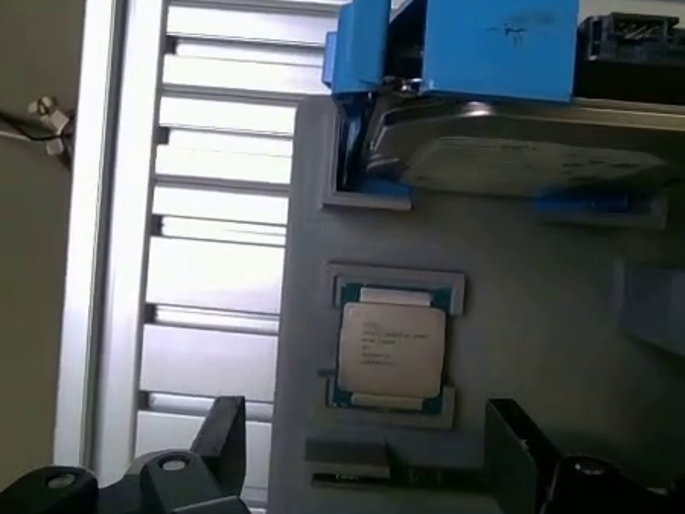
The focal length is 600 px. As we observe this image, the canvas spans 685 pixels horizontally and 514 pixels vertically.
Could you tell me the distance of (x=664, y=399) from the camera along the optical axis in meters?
0.26

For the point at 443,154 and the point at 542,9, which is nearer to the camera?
the point at 542,9

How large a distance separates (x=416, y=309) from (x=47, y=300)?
3.306 ft

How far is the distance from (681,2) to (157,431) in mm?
294

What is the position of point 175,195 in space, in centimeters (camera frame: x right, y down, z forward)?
(-7.3, -2.7, 25.8)

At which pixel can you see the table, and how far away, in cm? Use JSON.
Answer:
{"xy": [226, 81], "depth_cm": 25.5}

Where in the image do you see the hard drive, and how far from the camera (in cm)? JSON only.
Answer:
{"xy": [562, 148], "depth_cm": 13.6}

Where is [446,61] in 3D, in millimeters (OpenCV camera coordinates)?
(17, -32, 99)

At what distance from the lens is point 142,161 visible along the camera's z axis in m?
0.26

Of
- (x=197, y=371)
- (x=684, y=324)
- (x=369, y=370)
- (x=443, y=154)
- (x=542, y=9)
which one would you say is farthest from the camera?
(x=197, y=371)

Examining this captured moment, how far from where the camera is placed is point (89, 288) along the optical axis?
256mm

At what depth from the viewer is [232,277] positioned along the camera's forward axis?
0.26 metres

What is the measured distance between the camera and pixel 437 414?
246 millimetres

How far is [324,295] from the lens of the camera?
24.4 cm

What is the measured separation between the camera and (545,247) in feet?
0.83

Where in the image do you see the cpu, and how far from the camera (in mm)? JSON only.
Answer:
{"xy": [390, 349], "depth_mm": 241}

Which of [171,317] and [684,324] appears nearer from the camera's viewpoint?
[684,324]

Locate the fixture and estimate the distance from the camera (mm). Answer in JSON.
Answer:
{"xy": [547, 310], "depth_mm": 255}

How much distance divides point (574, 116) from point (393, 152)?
5.6 centimetres

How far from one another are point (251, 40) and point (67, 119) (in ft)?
1.77

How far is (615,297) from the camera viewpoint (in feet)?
0.84
